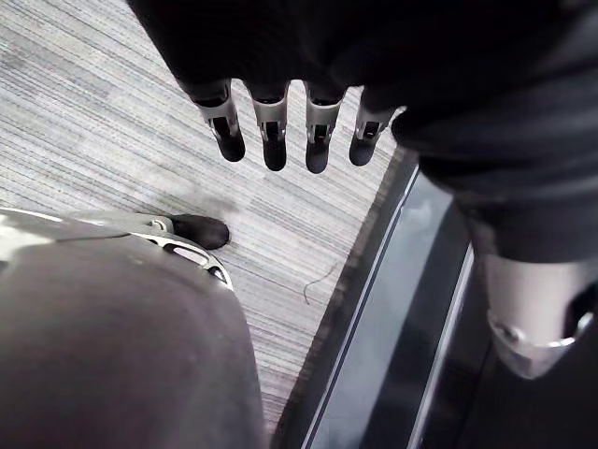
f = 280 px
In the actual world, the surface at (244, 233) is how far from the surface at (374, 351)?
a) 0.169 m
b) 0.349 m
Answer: b
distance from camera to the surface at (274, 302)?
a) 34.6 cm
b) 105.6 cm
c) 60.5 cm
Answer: c
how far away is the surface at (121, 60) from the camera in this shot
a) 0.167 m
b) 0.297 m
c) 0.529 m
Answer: c
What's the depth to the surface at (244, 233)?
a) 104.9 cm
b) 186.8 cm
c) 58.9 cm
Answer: c
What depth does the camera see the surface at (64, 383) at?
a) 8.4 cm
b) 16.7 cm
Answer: a
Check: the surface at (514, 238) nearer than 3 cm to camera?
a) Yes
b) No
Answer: b
